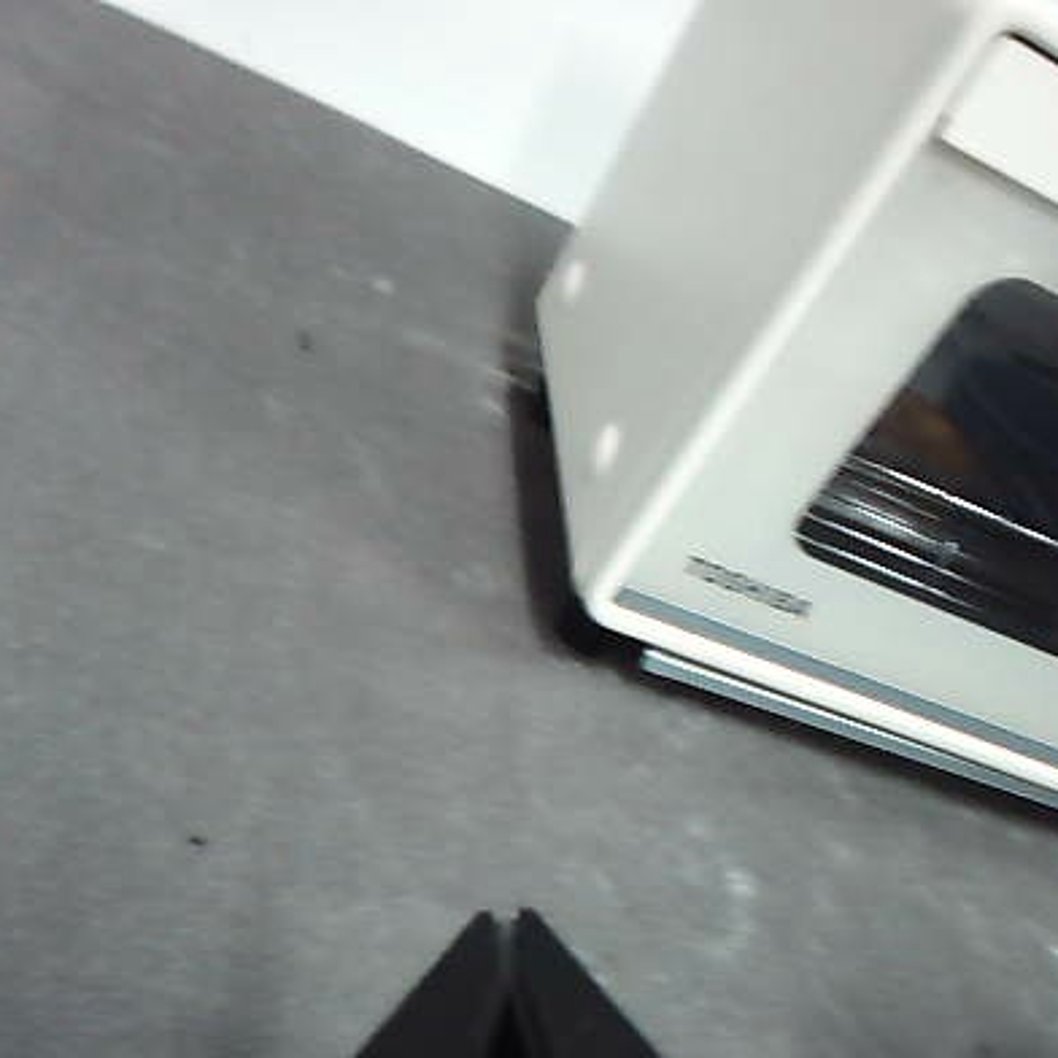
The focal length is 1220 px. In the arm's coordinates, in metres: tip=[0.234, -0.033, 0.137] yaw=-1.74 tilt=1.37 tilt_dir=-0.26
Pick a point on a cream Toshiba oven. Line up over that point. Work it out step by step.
Cream Toshiba oven: at (948, 336)
Going straight down, the gripper lands: below the picture
Offset right in the picture ≈ 0.099 m
Offset up in the picture ≈ 0.206 m
Picture right, in the arm's axes = (cos(yaw), sin(yaw)) = (cos(-1.74), sin(-1.74)) = (-0.168, -0.986)
Picture up, in the arm's axes = (-sin(yaw), cos(yaw)) = (0.986, -0.168)
Move = offset right × picture right + offset up × picture up = 0.099 × (-0.168, -0.986) + 0.206 × (0.986, -0.168) = (0.186, -0.132) m
New position = tip + move = (0.234, -0.033) + (0.186, -0.132) = (0.420, -0.165) m
Distance to move = √(0.186² + (-0.132)²) = 0.228 m
Lined up to begin with (within 0.02 m)? 0.228 ≥ 0.02, so no
